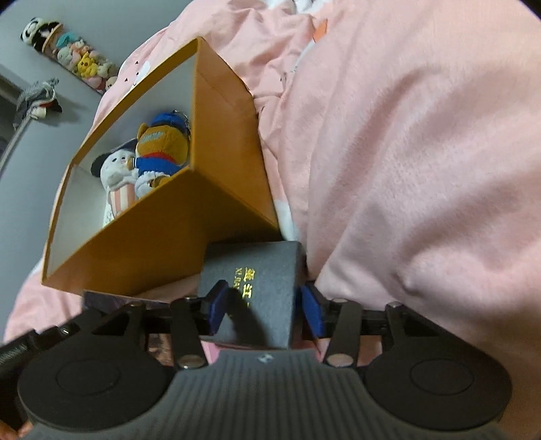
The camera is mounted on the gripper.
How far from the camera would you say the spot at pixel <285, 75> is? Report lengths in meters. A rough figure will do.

Approx. 0.26 meters.

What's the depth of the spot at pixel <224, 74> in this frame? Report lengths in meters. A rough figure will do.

Approx. 0.24 meters.

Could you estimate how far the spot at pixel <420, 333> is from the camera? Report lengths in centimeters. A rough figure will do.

Approx. 7 centimeters.

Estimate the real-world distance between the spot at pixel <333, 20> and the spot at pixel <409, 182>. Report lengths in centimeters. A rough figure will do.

Approx. 26 centimeters.

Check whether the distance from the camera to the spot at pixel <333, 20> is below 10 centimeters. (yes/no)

No.

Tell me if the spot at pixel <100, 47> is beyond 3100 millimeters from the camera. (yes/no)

No.

